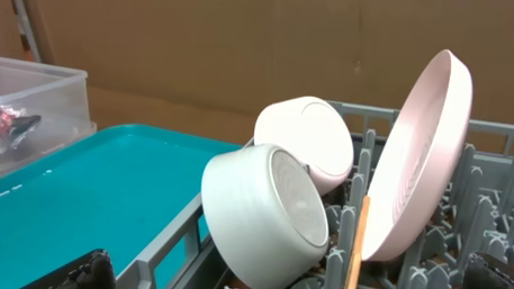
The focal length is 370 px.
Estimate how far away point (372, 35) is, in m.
0.57
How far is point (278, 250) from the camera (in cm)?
24.3
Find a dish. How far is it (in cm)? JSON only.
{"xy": [411, 196], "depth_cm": 22.2}
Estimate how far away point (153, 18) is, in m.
0.73
